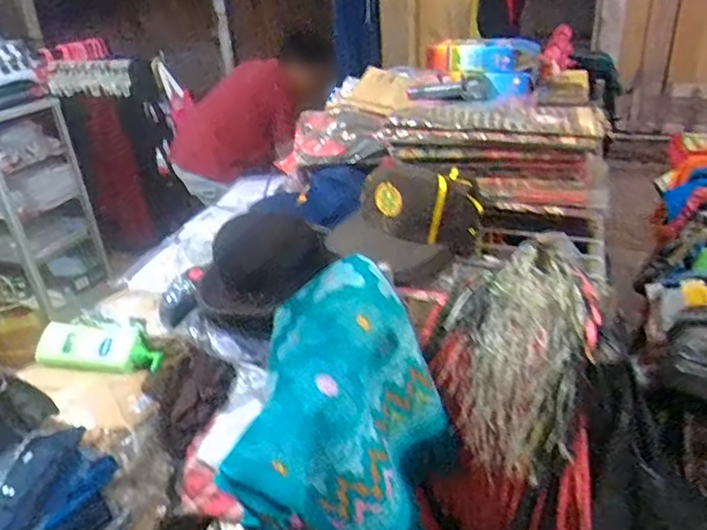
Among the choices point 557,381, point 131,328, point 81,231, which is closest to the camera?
point 557,381

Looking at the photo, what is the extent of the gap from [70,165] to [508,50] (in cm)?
210.0

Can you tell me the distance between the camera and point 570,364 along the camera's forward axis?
2.290ft

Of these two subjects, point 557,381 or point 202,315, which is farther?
point 202,315

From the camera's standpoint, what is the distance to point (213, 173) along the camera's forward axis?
8.189 feet

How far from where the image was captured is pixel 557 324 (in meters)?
0.699

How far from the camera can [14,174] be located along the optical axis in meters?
2.394

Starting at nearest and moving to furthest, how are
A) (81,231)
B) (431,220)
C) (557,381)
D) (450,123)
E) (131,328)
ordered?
(557,381) < (431,220) < (450,123) < (131,328) < (81,231)

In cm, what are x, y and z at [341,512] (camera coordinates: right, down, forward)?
(-1.3, 28.3, 66.3)

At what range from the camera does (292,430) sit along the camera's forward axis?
59.5cm

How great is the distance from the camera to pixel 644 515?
0.762 m

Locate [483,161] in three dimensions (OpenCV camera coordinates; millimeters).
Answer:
(204, -164, 911)

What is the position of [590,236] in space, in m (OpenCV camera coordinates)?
(0.376, -0.045, 0.918)

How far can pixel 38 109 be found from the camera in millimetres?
2396

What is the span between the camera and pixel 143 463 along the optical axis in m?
0.934

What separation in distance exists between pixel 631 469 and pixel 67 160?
8.294 ft

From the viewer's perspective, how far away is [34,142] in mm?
2432

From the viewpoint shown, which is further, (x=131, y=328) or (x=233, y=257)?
(x=131, y=328)

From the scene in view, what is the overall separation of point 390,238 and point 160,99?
2.181 meters

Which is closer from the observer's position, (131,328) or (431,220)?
(431,220)

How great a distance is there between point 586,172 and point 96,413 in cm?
87.2

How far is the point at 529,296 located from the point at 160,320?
0.675 m

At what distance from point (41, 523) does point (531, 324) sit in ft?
2.293
